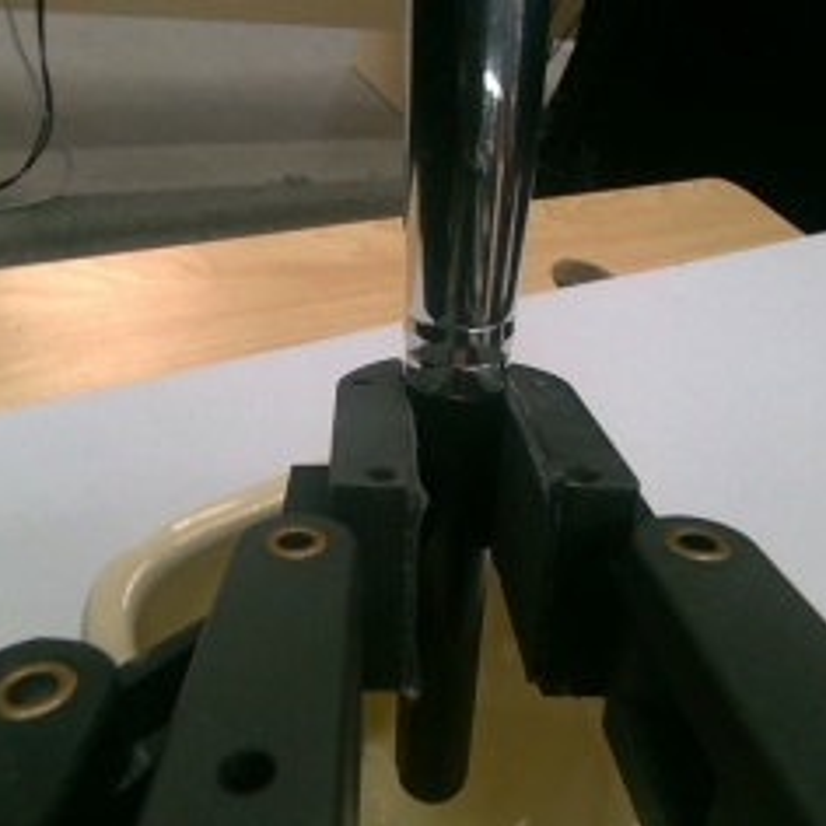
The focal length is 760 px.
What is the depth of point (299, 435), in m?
0.293
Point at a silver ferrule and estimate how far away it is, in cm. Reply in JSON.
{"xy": [477, 40], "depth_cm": 7.8}
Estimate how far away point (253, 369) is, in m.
0.311
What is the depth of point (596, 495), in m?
0.076
